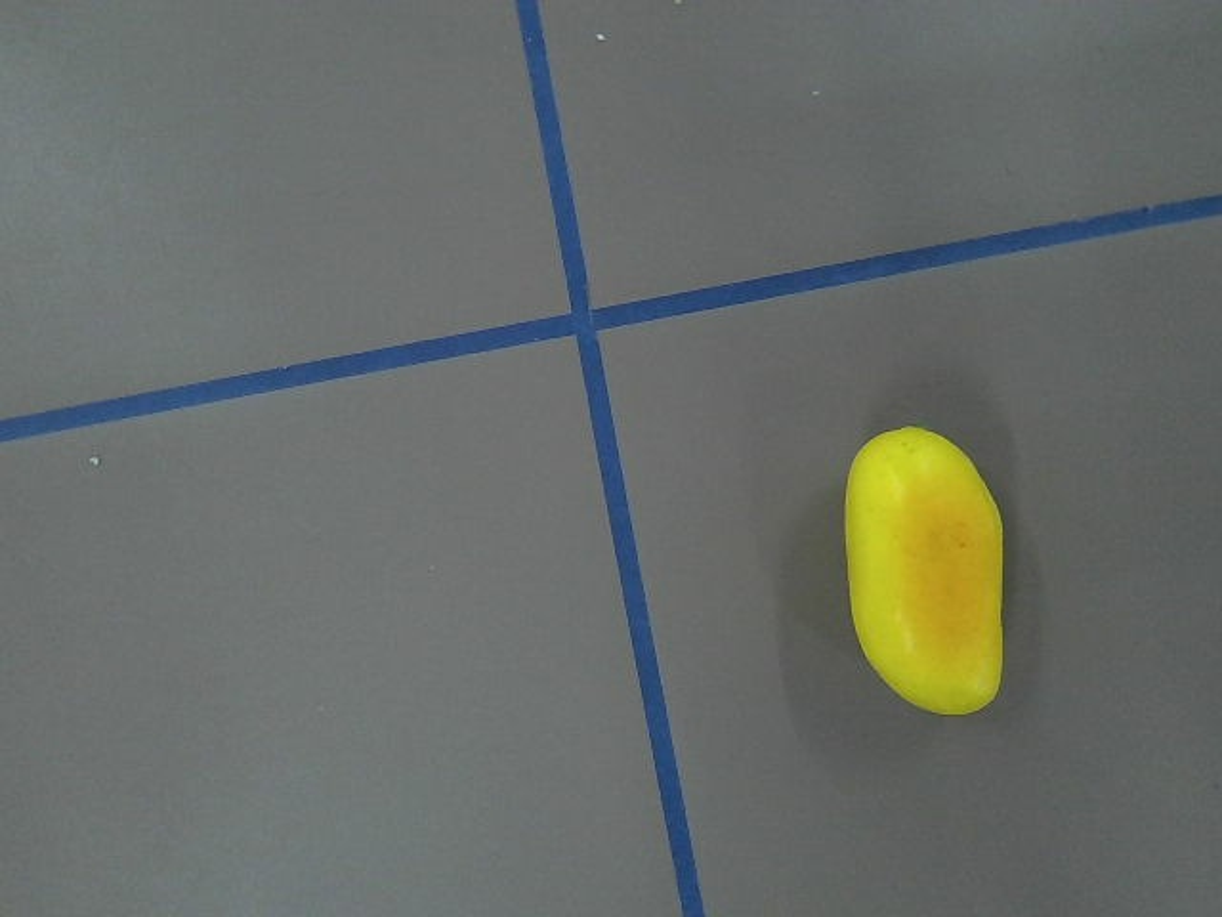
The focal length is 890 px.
Q1. Check whether the mango measures more than 50 mm from side to side. Yes or no?
A1. Yes

Q2. longest dimension the mango
I need it in millimetres.
A2. It's about 121 mm long.

Q3. Give me the depth of the mango. I need it in millimetres.
A3. The camera is 365 mm from the mango.

